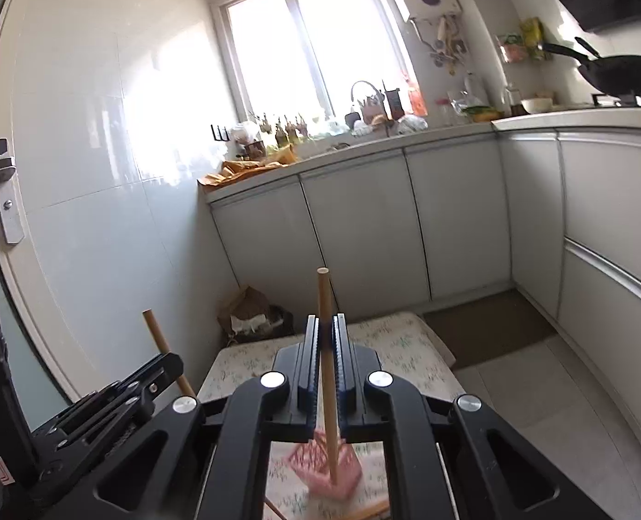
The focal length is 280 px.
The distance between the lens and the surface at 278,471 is 39.3 cm.
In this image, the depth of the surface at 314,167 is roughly 100.6 cm.
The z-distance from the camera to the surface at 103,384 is 44.9 cm.
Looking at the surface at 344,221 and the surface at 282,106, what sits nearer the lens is the surface at 344,221.
